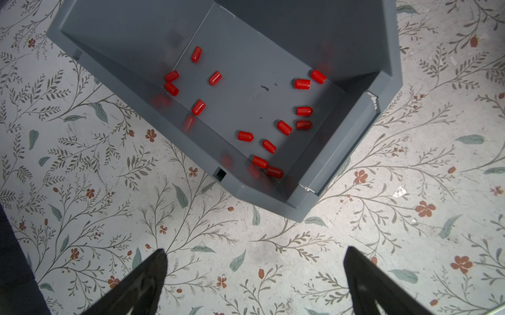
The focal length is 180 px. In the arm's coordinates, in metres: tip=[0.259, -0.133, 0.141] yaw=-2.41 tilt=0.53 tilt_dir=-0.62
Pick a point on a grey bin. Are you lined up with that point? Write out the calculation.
Grey bin: pixel (263, 41)
Going straight down, the gripper lands at: (266, 204)
Error right in the picture ≈ 0.001 m
Error up in the picture ≈ 0.194 m
Picture right, in the arm's axes = (cos(yaw), sin(yaw)) = (cos(-2.41), sin(-2.41)) = (-0.744, -0.668)
Picture up, in the arm's axes = (-sin(yaw), cos(yaw)) = (0.668, -0.744)
Move = error right · picture right + error up · picture up = 0.001 · (-0.744, -0.668) + 0.194 · (0.668, -0.744) = (0.129, -0.145) m
Target = tip + move = (0.259, -0.133) + (0.129, -0.145) = (0.388, -0.278) m
Length of the move = √(0.129² + (-0.145)²) = 0.194 m
Lined up (within 0.02 m)? 0.194 ≥ 0.02, so no
